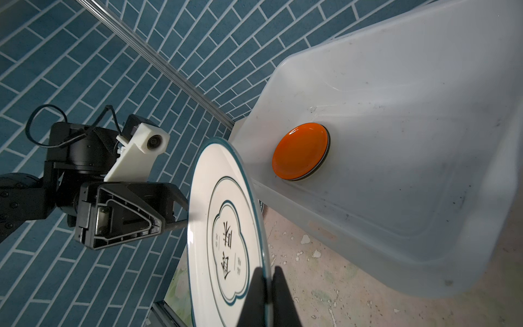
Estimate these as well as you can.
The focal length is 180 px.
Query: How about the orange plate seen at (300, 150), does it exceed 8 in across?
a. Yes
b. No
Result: b.
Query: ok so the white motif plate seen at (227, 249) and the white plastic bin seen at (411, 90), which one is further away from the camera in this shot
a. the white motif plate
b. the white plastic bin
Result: b.
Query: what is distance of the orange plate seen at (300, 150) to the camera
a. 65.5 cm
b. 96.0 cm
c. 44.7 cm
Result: c.
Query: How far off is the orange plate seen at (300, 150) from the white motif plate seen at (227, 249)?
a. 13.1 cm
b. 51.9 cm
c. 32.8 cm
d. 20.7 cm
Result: c.
